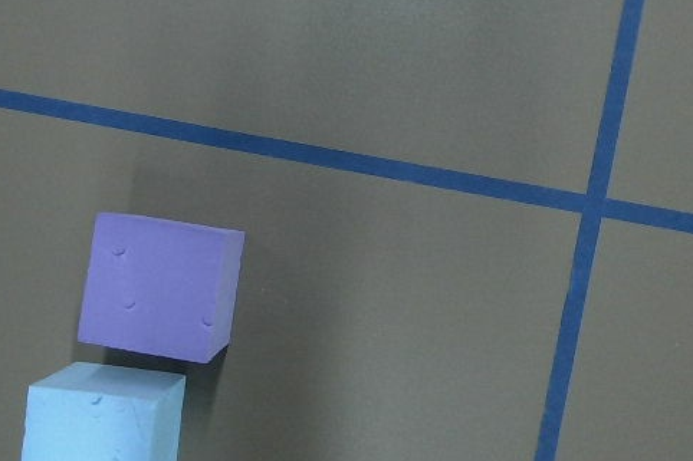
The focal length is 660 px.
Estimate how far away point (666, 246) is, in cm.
34.1
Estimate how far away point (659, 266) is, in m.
0.341
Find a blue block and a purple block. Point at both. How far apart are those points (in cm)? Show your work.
Blue block: at (101, 443), depth ≈ 29.8 cm
Purple block: at (161, 277), depth ≈ 29.8 cm
Difference across the image ≈ 7.9 cm
Depth difference = 29.8 − 29.8 = 0.0 cm
Straight-line distance = √(difference across the image² + depth difference²) = √(7.9² + 0.0²) = 7.9 cm
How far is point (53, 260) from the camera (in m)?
0.364
